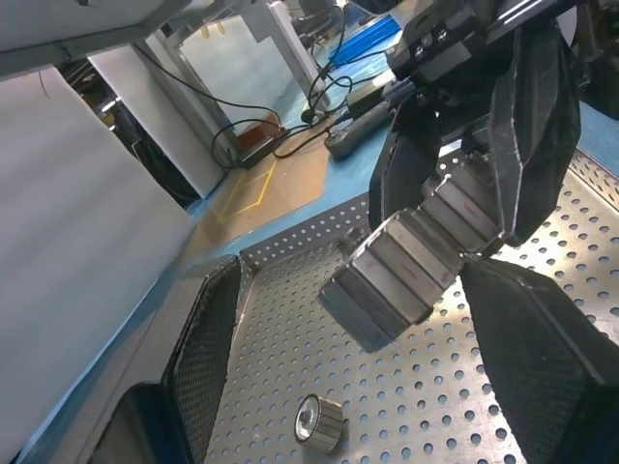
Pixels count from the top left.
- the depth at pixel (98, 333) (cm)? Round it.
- Around 59 cm.
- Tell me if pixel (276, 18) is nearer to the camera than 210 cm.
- Yep
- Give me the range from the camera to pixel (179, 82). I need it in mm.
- Its depth is about 1023 mm.
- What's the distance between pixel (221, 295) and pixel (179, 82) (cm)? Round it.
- Just about 108 cm.
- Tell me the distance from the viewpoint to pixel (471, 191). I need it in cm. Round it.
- Around 11 cm.
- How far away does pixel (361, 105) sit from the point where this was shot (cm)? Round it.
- I'd estimate 78 cm.
